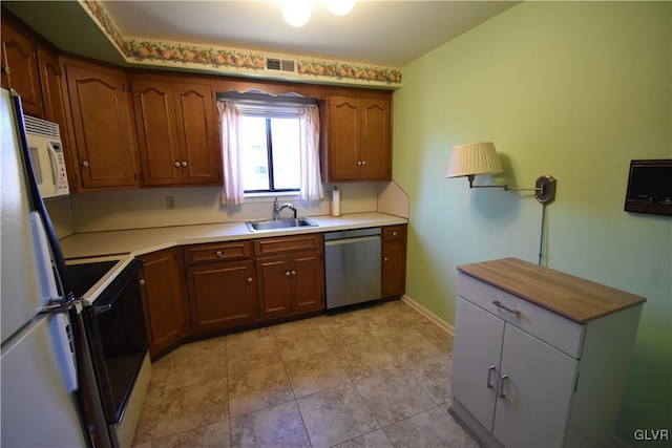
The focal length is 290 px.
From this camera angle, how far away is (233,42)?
227cm

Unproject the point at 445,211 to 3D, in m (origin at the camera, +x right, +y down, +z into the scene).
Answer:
(0.94, -0.11, 2.51)

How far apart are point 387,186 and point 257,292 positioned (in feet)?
5.90

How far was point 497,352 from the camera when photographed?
4.54ft

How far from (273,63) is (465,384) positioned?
2.69 meters

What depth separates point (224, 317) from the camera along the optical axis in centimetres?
250

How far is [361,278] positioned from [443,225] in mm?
938

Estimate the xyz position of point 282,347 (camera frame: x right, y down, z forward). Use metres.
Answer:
(-0.43, 1.00, 2.37)

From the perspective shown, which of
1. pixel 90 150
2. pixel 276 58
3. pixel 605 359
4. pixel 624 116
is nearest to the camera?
pixel 605 359

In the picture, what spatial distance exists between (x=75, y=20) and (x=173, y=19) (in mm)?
540

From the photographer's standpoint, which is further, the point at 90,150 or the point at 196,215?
the point at 196,215

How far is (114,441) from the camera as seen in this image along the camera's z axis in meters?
1.39

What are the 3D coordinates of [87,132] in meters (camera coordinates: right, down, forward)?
(-1.75, -0.64, 2.07)

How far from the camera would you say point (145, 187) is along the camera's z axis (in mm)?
2410

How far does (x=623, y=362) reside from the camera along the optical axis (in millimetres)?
1208

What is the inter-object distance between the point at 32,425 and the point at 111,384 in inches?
27.0

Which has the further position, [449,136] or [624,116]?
[449,136]

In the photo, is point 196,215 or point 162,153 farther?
point 196,215

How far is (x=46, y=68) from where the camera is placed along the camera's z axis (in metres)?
1.77

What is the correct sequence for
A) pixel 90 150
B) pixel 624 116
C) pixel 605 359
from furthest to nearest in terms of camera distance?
1. pixel 90 150
2. pixel 624 116
3. pixel 605 359

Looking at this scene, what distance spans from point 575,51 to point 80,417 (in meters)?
2.76

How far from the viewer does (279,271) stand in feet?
8.58

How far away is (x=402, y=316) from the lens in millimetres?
2842
